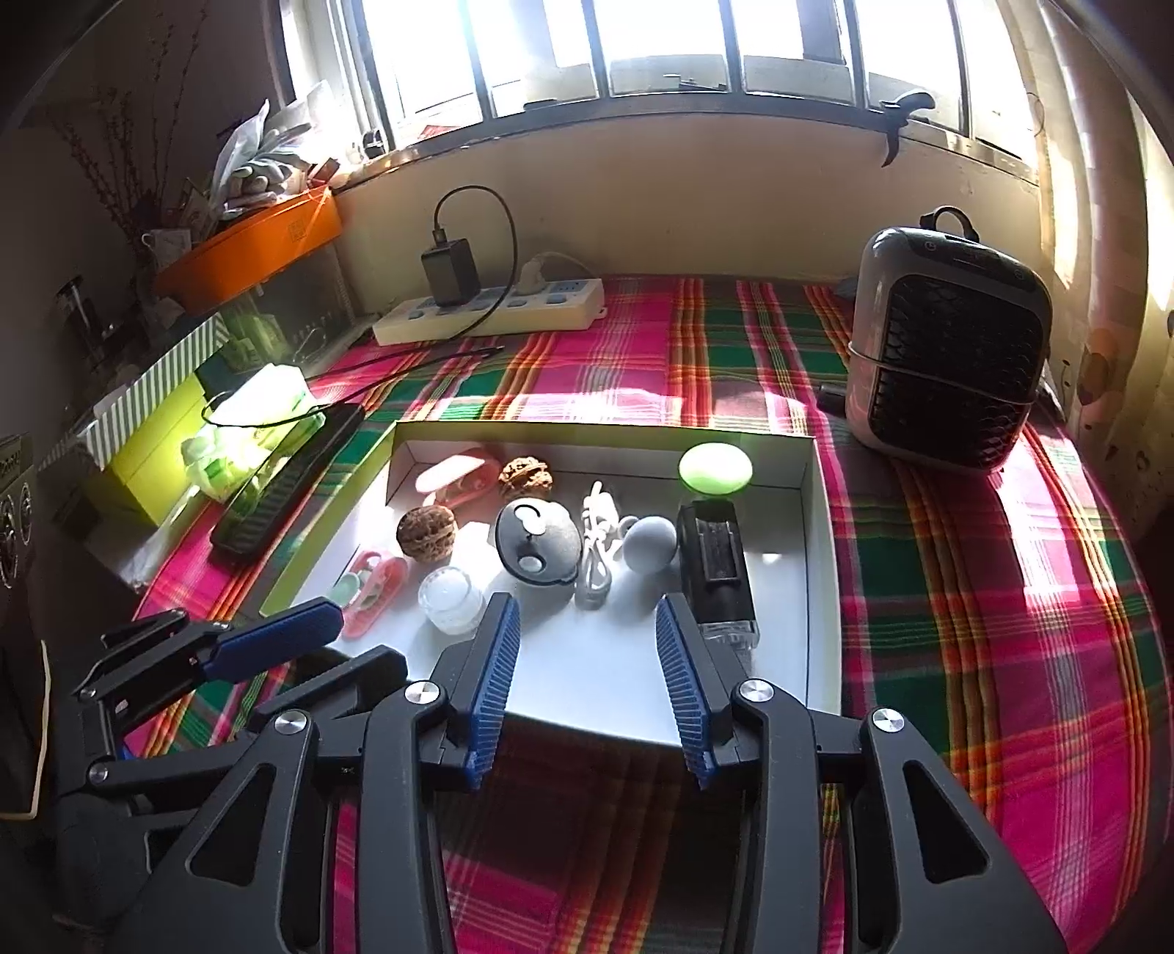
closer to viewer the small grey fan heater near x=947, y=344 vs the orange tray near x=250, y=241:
small grey fan heater
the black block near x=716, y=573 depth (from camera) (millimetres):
167
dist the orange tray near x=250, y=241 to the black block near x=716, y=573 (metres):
0.533
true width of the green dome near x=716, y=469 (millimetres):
34
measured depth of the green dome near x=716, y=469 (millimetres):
196
